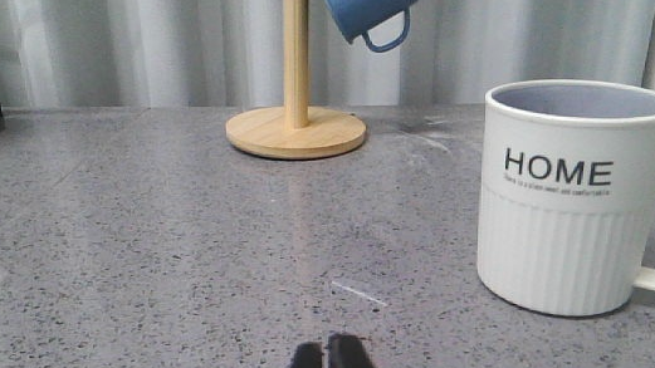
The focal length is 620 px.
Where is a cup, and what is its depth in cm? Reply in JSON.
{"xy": [573, 196], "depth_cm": 26.9}
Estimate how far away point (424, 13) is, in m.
0.69
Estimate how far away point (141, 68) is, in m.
0.70
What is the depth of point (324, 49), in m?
0.70
